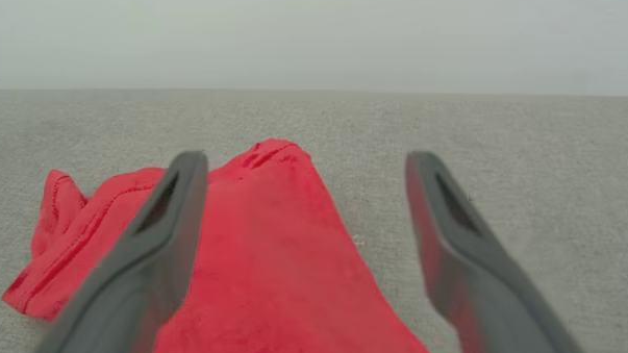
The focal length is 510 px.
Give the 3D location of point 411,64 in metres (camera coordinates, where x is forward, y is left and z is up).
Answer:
(0.633, -0.122, 0.142)

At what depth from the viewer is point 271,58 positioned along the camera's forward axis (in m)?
0.660

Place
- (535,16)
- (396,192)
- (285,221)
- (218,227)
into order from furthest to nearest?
1. (535,16)
2. (396,192)
3. (285,221)
4. (218,227)

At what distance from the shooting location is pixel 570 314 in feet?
0.875

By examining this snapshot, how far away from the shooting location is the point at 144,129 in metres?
0.448

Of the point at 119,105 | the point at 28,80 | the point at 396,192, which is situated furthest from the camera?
the point at 28,80

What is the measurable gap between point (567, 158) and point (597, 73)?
0.295 metres

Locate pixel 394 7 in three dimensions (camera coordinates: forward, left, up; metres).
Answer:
(0.594, -0.095, 0.201)

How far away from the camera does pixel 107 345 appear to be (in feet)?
0.221

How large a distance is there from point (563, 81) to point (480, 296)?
61.6cm

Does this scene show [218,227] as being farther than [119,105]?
No

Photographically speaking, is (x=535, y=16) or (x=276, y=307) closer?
(x=276, y=307)

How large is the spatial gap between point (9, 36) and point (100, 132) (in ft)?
1.321

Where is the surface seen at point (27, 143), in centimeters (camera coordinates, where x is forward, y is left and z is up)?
(44.4, 25.6, 3.0)

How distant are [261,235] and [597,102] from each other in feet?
1.188

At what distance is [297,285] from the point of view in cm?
21.9

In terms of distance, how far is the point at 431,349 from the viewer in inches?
10.05

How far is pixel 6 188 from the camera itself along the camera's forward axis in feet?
1.264

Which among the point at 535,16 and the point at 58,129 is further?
the point at 535,16

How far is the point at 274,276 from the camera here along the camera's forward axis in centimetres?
21.4

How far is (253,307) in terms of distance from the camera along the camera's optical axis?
20.3 centimetres

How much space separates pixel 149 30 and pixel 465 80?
41.9cm

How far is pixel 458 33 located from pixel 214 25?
12.09 inches
